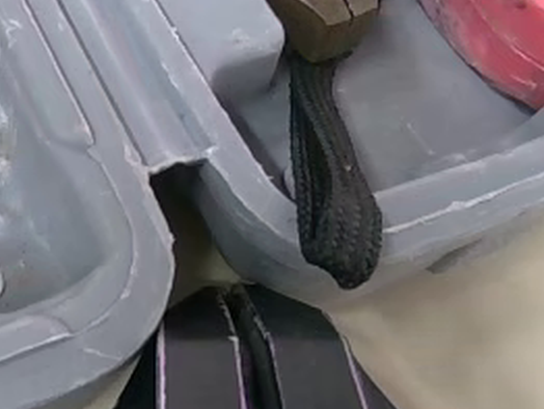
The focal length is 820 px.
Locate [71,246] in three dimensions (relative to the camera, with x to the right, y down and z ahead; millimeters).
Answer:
(-22, 4, 87)

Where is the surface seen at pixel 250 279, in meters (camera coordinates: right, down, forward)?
(-0.003, 0.009, 0.094)

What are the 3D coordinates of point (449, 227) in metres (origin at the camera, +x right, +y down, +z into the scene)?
(0.019, 0.003, 0.093)

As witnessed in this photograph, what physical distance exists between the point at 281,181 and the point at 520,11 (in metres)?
0.044

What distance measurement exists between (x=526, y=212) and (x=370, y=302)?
2.3 centimetres

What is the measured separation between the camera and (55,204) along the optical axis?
90mm

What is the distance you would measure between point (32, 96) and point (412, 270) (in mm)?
50

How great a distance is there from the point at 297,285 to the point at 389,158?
0.032 meters

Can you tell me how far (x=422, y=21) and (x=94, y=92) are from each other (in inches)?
2.52

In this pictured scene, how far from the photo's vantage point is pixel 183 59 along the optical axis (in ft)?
0.312

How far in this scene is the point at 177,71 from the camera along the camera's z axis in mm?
94

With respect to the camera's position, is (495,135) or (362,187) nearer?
(362,187)

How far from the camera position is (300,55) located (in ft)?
0.374

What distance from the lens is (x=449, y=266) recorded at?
0.112 metres

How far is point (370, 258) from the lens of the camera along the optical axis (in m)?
0.081

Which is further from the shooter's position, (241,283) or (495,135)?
(495,135)

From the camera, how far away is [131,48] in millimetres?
96

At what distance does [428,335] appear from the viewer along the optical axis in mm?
111

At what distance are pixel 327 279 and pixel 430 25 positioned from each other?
0.061 meters

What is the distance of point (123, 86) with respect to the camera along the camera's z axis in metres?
0.091
